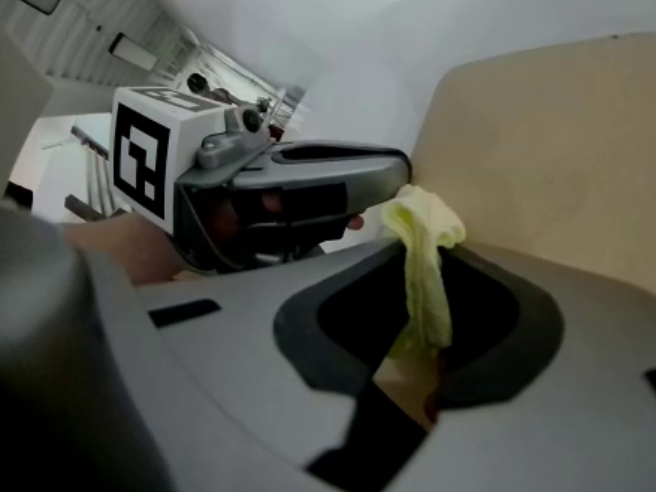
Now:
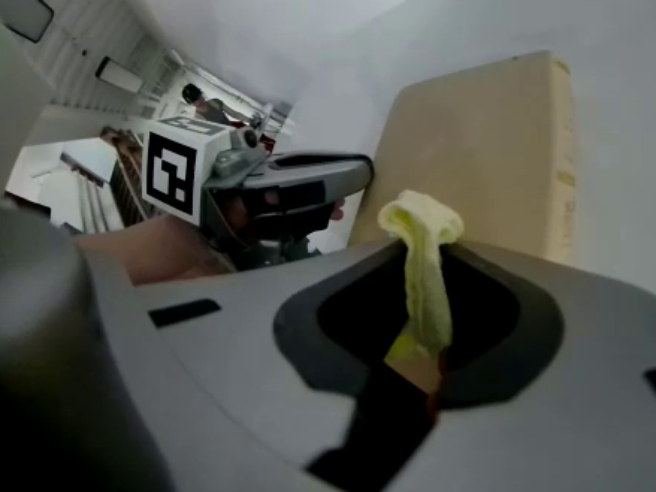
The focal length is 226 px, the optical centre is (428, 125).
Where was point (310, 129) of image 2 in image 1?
[327, 114]
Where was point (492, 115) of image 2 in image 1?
[599, 105]
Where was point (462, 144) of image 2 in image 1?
[558, 141]
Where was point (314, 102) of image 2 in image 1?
[333, 86]
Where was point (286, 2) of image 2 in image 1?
out of view
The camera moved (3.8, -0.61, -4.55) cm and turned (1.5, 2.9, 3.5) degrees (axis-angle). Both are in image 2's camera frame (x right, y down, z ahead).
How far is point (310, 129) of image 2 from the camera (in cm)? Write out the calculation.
Same point in image 1: (327, 114)
Lens distortion: too large to triangulate
Estimated depth ≈ 52.3 cm
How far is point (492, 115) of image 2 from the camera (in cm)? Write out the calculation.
Same point in image 1: (599, 105)
Lens distortion: too large to triangulate
Estimated depth ≈ 15.0 cm
